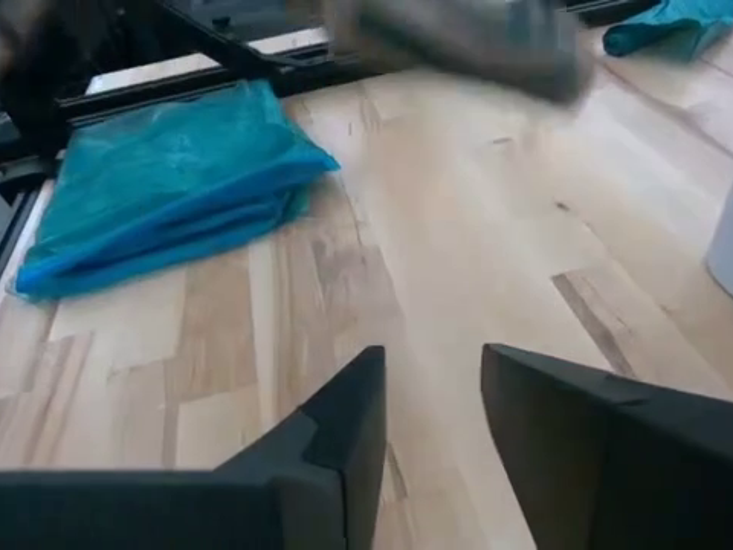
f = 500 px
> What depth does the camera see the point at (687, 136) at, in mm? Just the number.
369
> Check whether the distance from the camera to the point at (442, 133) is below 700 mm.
yes
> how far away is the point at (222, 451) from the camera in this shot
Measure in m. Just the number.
0.24
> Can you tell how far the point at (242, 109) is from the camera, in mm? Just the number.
443
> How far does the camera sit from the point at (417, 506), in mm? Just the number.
211
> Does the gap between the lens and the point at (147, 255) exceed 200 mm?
yes
